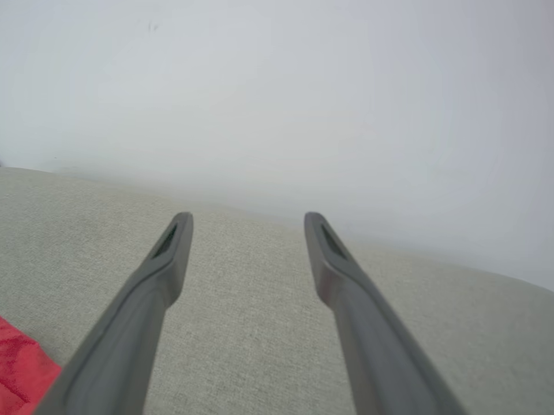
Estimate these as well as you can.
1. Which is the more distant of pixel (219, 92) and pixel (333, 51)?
Pixel (219, 92), I'd say.
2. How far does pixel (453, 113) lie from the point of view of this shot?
About 0.447m from the camera.
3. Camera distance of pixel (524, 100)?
0.418m, roughly.
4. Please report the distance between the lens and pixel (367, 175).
0.531m, roughly.
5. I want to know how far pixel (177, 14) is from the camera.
0.445m, roughly.
